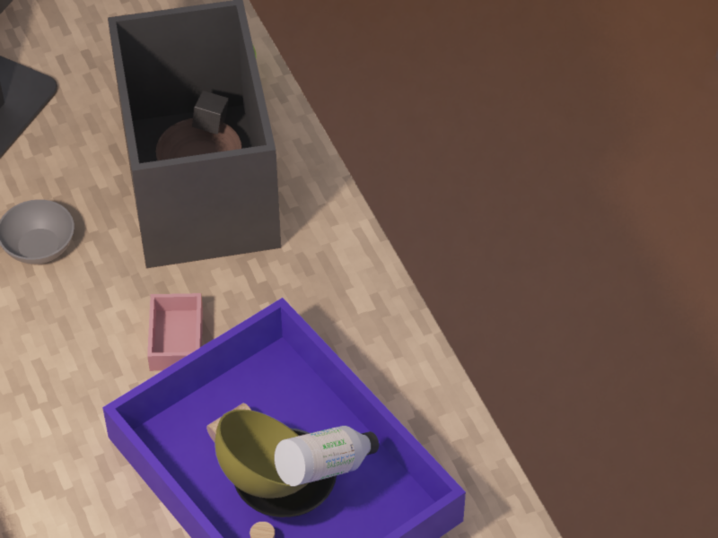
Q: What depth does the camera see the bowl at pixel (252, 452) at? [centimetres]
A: 266
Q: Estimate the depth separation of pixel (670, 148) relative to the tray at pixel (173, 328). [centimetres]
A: 119
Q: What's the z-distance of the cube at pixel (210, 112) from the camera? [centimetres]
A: 298
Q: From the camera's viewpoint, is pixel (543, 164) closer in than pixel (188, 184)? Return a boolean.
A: false
